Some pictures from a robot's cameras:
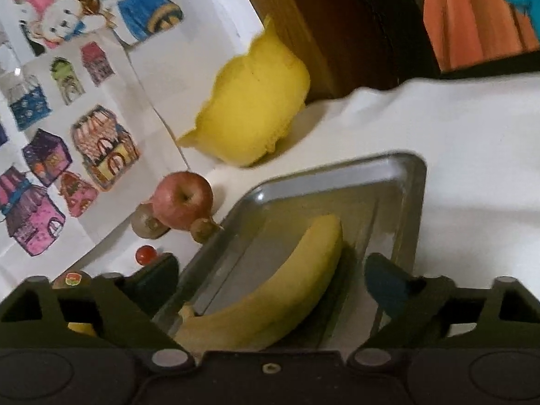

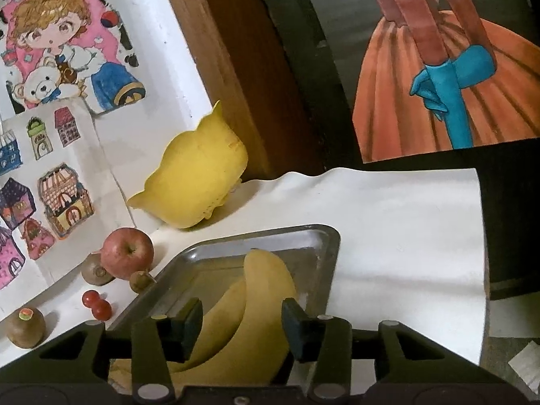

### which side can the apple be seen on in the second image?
Left

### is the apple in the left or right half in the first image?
Left

